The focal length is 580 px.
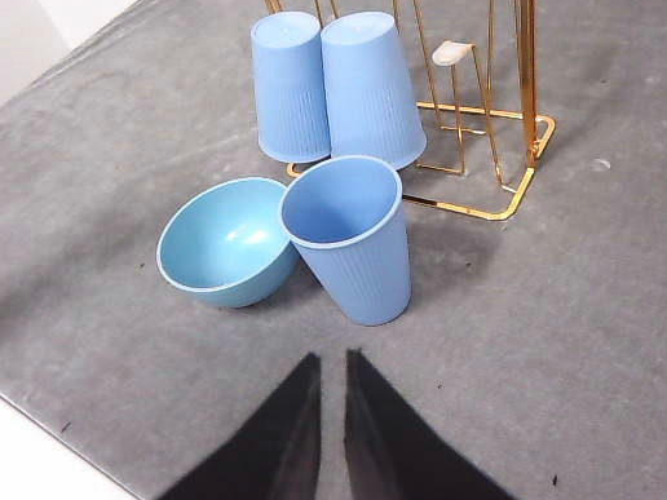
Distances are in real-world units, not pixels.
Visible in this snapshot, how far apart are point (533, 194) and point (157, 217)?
1.202ft

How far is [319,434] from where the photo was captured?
121 millimetres

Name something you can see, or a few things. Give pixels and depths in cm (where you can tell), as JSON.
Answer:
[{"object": "teal bowl", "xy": [226, 243], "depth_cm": 50.8}, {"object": "gold wire rack", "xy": [476, 79]}, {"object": "grey table", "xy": [579, 313], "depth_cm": 39.4}]

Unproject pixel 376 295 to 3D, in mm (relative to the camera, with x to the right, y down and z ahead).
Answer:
(29, 31, 397)

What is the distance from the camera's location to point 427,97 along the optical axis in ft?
1.957

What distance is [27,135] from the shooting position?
0.802 m

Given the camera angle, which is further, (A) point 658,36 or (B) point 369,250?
(A) point 658,36

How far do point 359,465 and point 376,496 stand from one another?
17 millimetres

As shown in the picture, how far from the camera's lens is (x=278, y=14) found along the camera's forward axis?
47.5 centimetres

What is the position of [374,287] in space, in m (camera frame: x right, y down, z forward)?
(0.027, 0.025, 0.387)

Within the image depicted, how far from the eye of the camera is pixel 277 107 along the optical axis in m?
0.480

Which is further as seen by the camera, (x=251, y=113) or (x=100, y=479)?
(x=251, y=113)

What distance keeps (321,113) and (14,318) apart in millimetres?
350

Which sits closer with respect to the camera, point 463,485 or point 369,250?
point 463,485

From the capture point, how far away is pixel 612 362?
366mm

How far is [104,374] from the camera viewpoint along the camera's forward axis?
48.0 centimetres

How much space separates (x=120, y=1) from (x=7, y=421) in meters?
0.831

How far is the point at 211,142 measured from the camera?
66.1 cm
